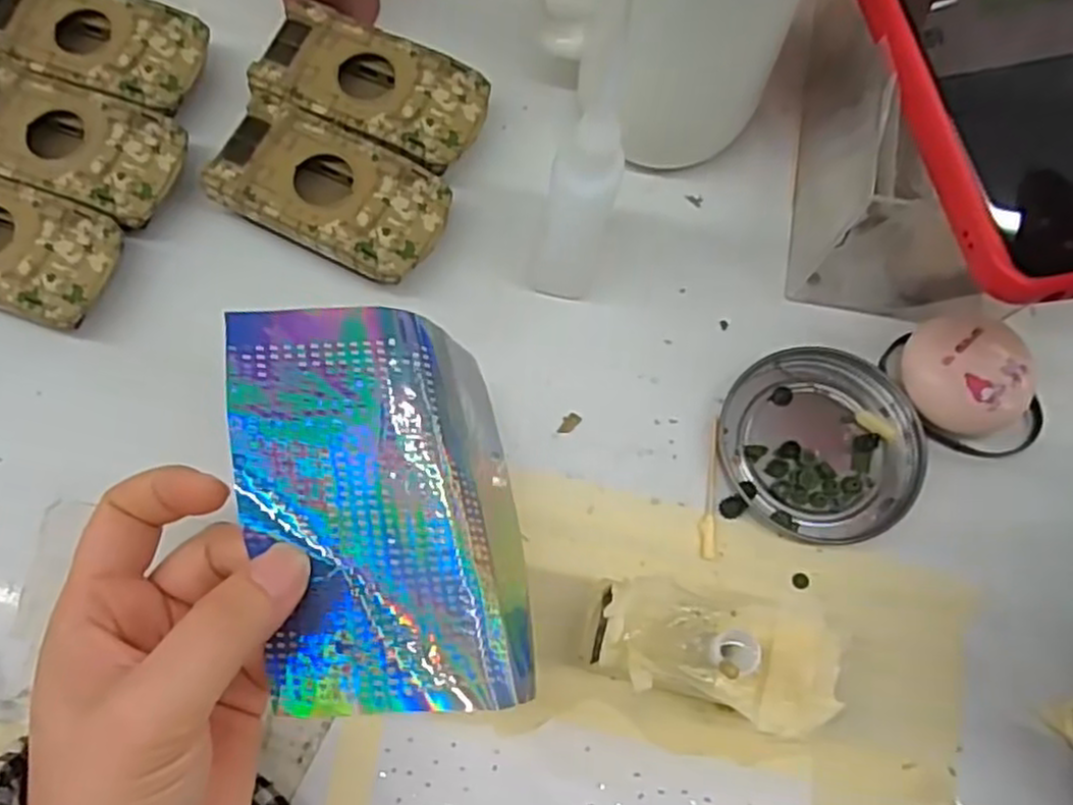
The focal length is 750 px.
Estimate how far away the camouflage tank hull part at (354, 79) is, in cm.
32.8
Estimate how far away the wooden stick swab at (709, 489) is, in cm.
29.6
